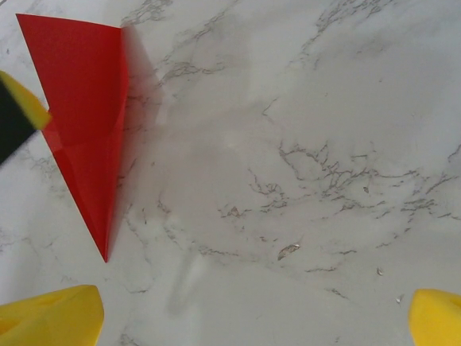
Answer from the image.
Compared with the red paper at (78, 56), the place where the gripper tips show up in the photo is lower.
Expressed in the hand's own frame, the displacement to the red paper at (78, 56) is 144 millimetres left, 60 millimetres up and 197 millimetres forward.
